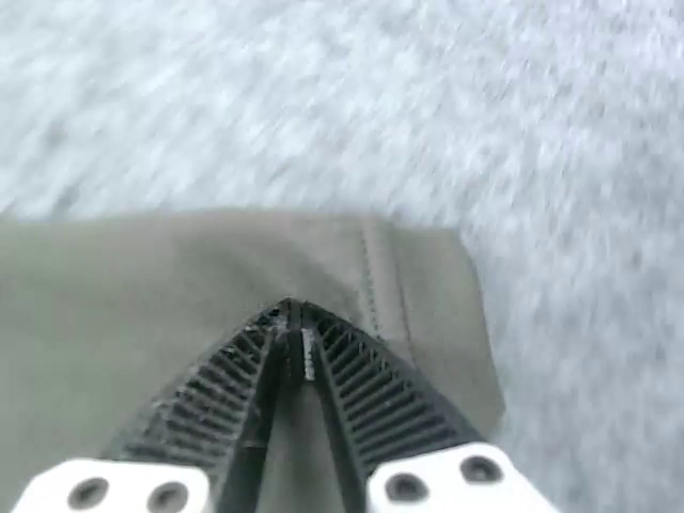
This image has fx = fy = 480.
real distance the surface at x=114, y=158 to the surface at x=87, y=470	9 cm
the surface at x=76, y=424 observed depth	13 cm
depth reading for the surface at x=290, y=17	14 cm
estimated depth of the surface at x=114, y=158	13 cm
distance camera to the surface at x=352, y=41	14 cm
